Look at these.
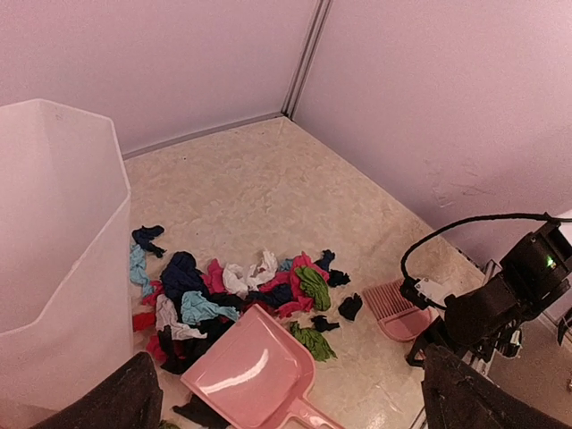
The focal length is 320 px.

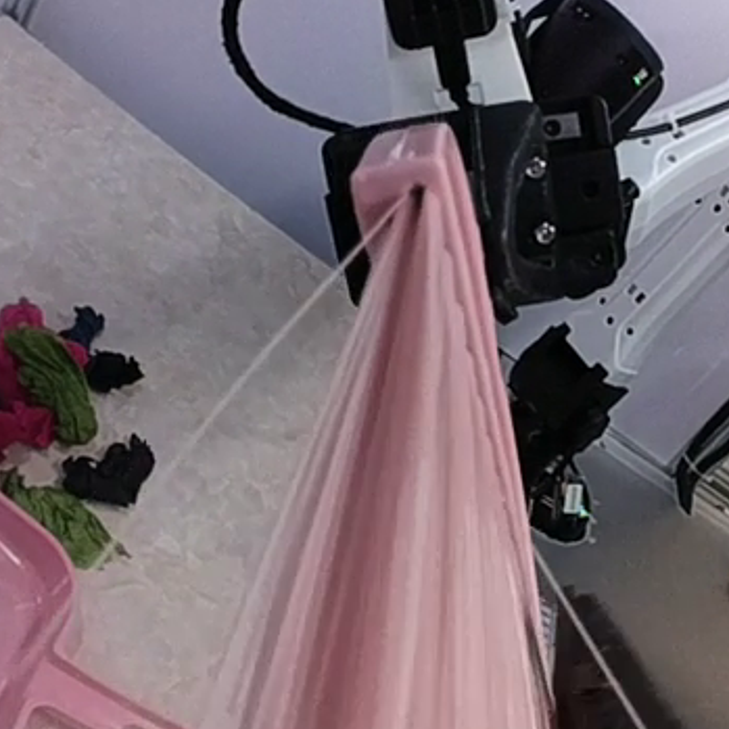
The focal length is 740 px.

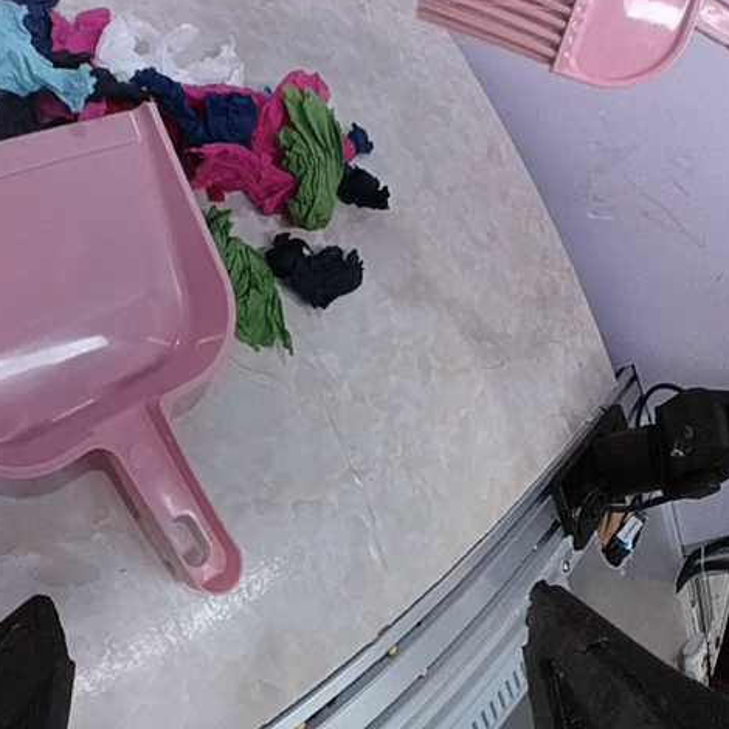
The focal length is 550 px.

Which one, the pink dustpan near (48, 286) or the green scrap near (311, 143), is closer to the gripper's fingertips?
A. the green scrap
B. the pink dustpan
B. the pink dustpan
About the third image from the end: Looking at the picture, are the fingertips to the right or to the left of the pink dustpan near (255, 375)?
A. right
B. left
A. right
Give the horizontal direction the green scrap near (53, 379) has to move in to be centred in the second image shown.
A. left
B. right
B. right
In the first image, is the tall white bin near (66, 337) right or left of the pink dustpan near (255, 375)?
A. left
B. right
A. left
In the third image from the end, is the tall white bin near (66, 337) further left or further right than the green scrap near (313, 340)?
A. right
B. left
B. left
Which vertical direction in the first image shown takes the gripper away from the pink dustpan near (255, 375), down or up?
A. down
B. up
B. up
